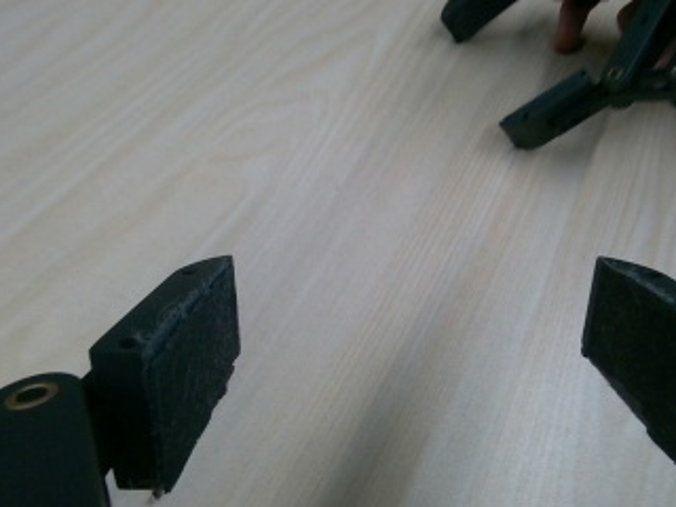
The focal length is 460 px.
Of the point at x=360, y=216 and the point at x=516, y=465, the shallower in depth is the point at x=516, y=465.
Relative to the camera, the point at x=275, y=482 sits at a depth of 0.14 meters.
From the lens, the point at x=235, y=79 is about 0.23 meters away.
